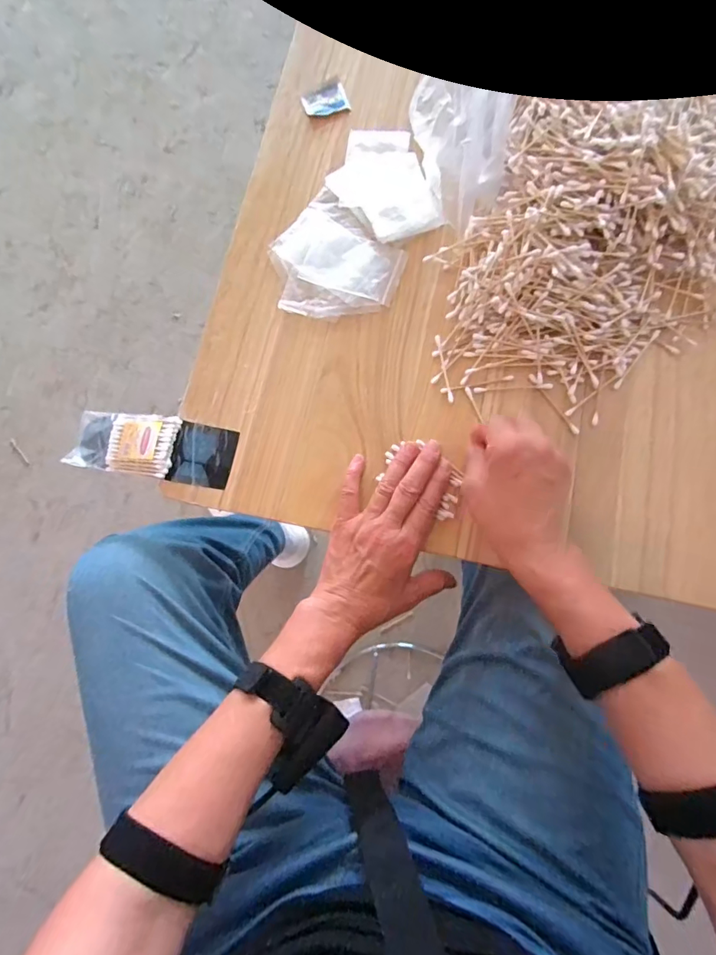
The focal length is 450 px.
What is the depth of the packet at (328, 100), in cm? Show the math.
Endpoints: (302, 109), (346, 93)
True size ≈ 5.4 cm
Apparent size = sqrt((346 - 302)^2 + (109 - 93)^2) = 47 px
Distance = focal length * true size / apparent size = 450 * 5.4 / 47 = 51.7 cm
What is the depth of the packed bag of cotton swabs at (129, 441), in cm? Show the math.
Endpoints: (61, 460), (182, 423)
True size ≈ 12.8 cm
Apparent size = sqrt((182 - 61)^2 + (460 - 423)^2) = 127 px
Distance = focal length * true size / apparent size = 450 * 12.8 / 127 = 45.4 cm
